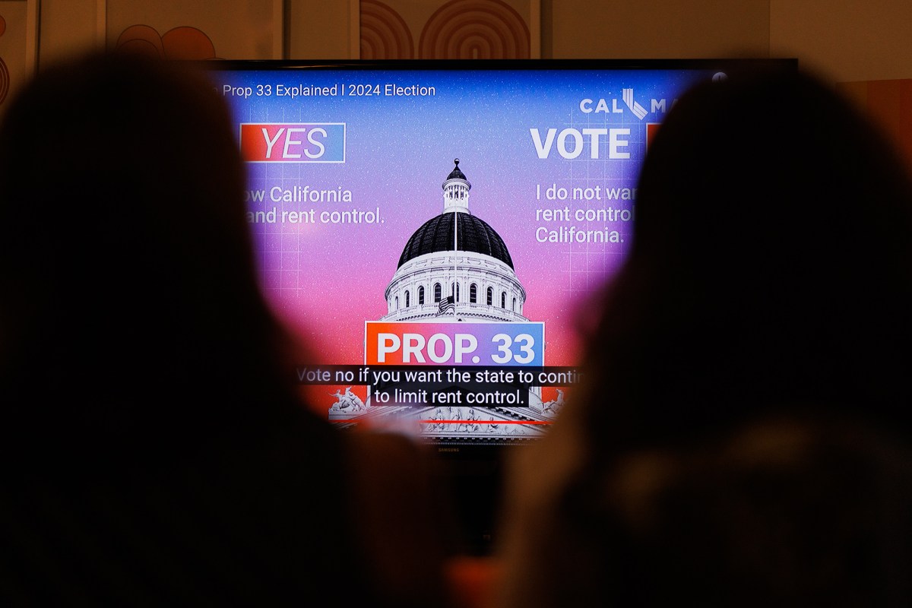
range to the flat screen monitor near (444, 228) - 211.3 centimeters
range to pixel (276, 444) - 121.8 centimeters
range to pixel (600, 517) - 120.4 centimeters
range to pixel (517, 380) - 208.2 centimeters
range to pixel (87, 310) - 121.9 centimeters
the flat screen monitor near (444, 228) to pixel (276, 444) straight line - 95.3 centimeters
